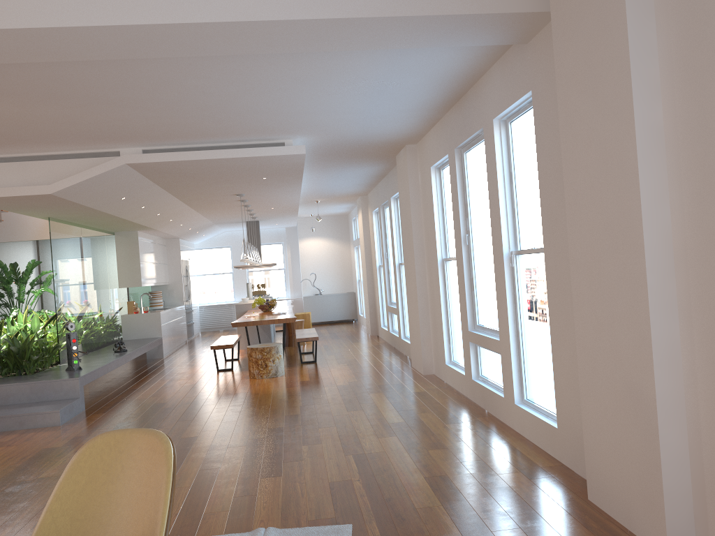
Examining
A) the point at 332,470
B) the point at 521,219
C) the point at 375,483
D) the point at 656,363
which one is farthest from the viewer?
the point at 521,219

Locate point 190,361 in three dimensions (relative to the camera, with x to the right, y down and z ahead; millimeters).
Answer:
(-2737, 1532, 10176)

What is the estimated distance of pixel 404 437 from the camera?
469cm

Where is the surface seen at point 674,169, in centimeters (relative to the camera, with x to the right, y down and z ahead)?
(129, -40, 253)

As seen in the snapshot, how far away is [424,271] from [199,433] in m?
3.22

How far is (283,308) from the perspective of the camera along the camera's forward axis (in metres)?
11.1

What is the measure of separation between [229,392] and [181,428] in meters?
1.57

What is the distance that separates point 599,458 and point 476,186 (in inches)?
112

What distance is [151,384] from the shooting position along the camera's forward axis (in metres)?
8.06

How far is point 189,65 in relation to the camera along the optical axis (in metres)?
4.05

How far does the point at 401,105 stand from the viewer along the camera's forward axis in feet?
17.9

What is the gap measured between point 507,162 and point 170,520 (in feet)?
11.3

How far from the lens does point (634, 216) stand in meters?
2.62

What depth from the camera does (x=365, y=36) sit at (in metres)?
3.56

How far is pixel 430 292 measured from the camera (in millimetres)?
7125

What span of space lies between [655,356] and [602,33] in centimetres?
143

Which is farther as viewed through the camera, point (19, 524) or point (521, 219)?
point (521, 219)

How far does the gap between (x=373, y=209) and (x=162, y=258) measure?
471 cm

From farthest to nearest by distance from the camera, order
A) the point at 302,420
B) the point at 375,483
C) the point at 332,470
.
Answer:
the point at 302,420 > the point at 332,470 > the point at 375,483

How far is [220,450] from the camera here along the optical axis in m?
4.71

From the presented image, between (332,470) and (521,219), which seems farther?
(521,219)

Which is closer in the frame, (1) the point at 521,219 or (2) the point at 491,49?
(2) the point at 491,49

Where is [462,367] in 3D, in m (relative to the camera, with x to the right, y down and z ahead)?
(1.05, 1.00, 6.21)
